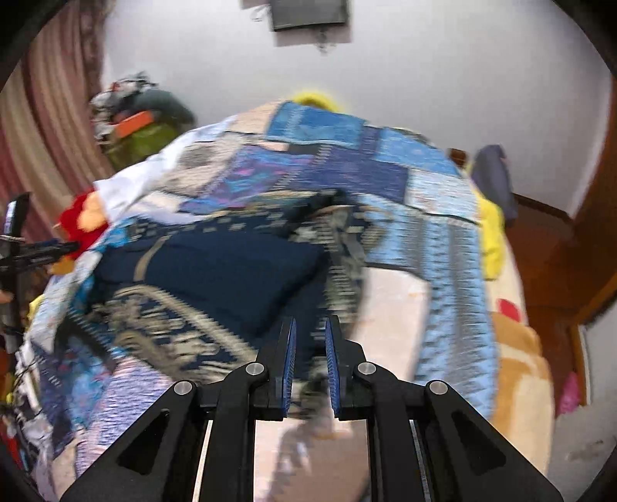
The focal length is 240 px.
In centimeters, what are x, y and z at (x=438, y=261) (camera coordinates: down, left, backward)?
(0.1, -15.4, -25.7)

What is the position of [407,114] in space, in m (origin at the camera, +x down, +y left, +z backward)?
(-0.824, -0.544, -1.075)

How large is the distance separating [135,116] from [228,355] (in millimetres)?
1593

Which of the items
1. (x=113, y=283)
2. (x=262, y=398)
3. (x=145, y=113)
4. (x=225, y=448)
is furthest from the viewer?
(x=145, y=113)

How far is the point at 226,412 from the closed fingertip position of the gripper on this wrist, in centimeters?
8.0

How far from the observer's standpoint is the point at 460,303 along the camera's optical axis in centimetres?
20.1

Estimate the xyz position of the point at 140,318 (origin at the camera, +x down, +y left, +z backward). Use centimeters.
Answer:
(6.6, 19.6, -21.4)

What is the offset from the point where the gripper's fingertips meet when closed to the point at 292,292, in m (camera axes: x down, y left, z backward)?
(-0.010, 0.017, -0.071)

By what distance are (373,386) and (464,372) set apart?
156 mm

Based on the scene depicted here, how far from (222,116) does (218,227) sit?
1461mm

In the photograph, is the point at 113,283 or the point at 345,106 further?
the point at 345,106

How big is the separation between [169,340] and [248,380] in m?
0.18

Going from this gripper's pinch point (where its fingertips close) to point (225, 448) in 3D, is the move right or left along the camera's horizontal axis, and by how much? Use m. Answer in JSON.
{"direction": "left", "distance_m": 0.022}

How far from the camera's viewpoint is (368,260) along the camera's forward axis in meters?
0.26

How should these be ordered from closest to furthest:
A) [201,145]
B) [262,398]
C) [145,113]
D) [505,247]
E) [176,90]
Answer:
[262,398] < [505,247] < [201,145] < [145,113] < [176,90]

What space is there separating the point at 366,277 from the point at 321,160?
357 millimetres

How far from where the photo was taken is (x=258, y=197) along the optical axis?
0.35 metres

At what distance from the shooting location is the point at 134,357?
0.23 m

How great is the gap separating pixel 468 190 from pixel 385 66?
1057mm

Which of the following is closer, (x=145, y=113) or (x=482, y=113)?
(x=482, y=113)

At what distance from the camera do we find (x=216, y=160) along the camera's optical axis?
0.53 metres

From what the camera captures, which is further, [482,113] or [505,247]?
[482,113]

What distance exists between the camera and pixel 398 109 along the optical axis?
42.05 inches

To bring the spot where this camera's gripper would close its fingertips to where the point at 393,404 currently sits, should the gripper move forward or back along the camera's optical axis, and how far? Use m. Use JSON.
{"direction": "back", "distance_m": 0.073}

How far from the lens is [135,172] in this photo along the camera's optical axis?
549mm

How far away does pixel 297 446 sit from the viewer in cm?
14.7

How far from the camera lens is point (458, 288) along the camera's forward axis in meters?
0.22
